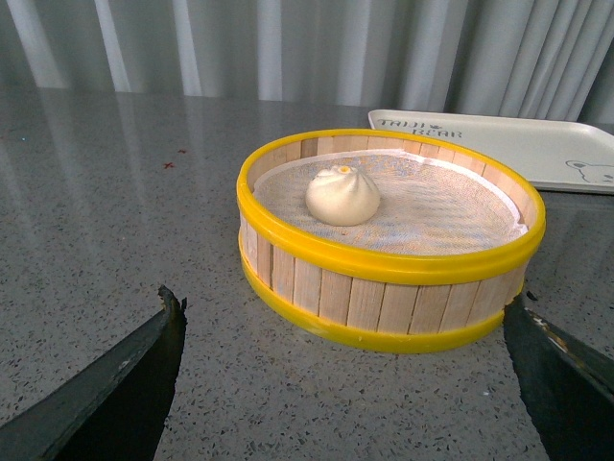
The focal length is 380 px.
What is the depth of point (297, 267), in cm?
21.8
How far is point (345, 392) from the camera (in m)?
0.204
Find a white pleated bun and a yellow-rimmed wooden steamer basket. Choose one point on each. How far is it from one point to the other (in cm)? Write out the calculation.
White pleated bun: at (342, 197), depth ≈ 28.0 cm
Yellow-rimmed wooden steamer basket: at (384, 289), depth ≈ 20.3 cm
Gap across the image ≈ 5.8 cm
Depth gap = 28.0 - 20.3 = 7.7 cm
Distance = √(gap across the image² + depth gap²) = √(5.8² + 7.7²) = 9.6 cm
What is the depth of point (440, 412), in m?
0.196
